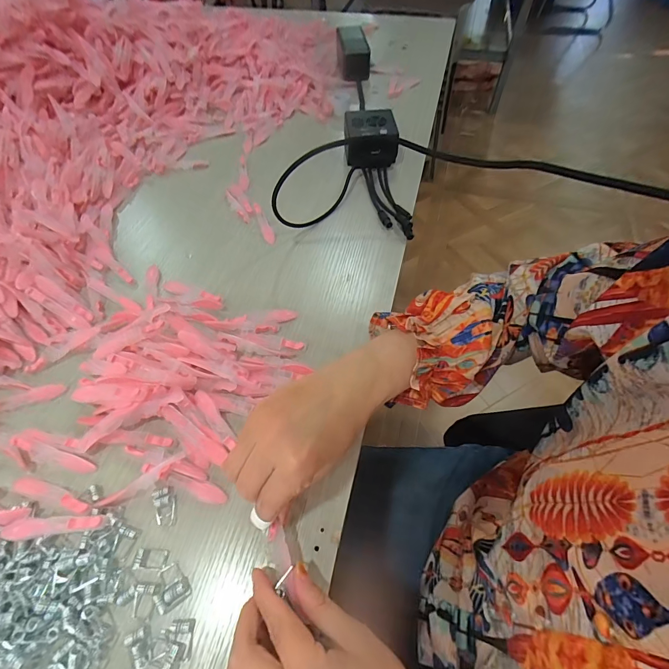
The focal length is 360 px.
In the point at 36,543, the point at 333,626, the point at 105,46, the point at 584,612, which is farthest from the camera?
the point at 105,46

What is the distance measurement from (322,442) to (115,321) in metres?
0.288

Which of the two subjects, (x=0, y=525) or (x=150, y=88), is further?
(x=150, y=88)

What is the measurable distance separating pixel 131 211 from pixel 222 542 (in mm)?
456

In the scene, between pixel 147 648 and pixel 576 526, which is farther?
pixel 147 648

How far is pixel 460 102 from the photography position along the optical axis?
2.213 metres

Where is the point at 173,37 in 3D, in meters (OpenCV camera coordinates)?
(-0.310, -0.572, 0.699)

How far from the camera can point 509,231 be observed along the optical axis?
1.509 m

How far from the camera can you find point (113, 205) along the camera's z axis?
1.684ft

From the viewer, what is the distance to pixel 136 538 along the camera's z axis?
0.934 feet

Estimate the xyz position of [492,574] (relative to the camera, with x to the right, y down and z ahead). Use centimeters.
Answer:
(11.2, 17.0, 25.8)

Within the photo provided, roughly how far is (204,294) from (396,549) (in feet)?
1.271

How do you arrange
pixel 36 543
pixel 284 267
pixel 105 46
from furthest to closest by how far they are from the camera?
pixel 105 46, pixel 284 267, pixel 36 543

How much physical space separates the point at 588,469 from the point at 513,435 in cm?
30.6

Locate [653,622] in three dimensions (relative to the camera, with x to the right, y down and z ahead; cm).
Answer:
(14.3, 12.9, 16.3)

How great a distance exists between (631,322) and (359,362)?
0.601 feet

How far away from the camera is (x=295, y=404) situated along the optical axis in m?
0.260

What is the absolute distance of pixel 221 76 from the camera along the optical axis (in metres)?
0.703

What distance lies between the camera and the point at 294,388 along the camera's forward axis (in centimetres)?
27.7

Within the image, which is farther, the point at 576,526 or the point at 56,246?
the point at 56,246

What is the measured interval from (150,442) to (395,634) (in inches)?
14.23

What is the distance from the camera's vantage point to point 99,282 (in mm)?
425

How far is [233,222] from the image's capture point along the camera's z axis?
1.610 ft
